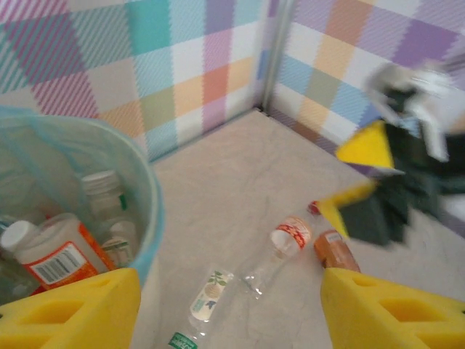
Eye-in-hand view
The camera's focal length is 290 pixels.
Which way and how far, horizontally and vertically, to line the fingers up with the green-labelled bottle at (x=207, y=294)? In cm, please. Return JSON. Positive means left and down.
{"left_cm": 3.2, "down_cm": 27.9}
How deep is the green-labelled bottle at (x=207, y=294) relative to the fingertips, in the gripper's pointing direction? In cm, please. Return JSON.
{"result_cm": 24.0}
